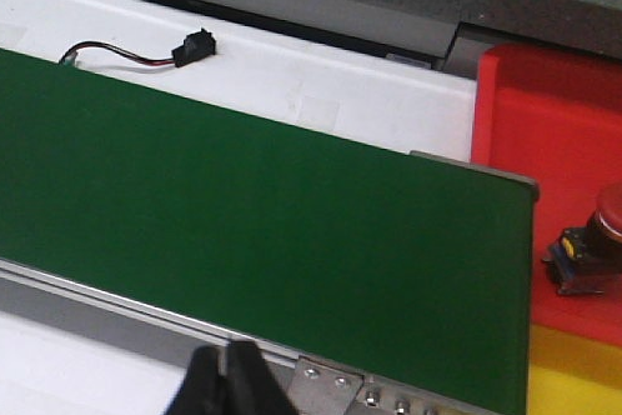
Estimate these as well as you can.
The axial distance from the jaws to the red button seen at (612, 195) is 10 inches.
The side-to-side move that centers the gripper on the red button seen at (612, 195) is 9 inches right.
